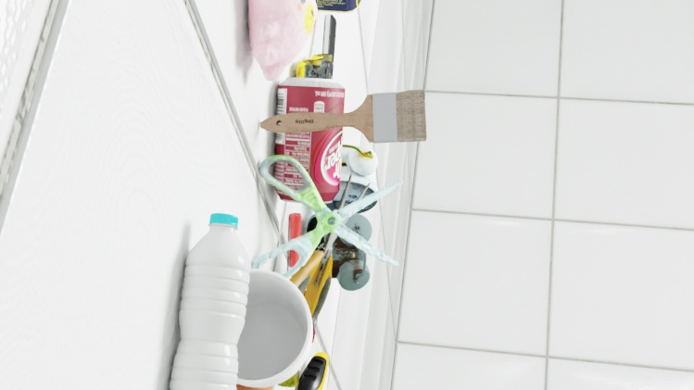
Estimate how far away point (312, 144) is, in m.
0.77
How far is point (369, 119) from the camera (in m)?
0.73
